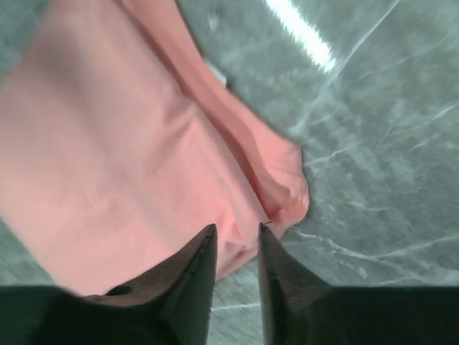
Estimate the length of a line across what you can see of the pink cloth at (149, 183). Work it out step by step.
Physical size ≈ 23.0 cm
Edges: (32, 44), (226, 274)
Size in pixels = √((226 − 32)² + (274 − 44)²) = 301 px
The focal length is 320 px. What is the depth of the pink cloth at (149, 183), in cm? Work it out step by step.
Depth = focal length × physical size / size in pixels = 320 × 23.0 / 301 = 24.5 cm
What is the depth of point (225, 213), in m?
0.228
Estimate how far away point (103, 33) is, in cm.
22.7
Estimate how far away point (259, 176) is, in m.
0.222
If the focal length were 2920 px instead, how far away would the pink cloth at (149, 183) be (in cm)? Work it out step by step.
Depth = focal length × physical size / size in pixels = 2920 × 23.0 / 301 = 223.1 cm
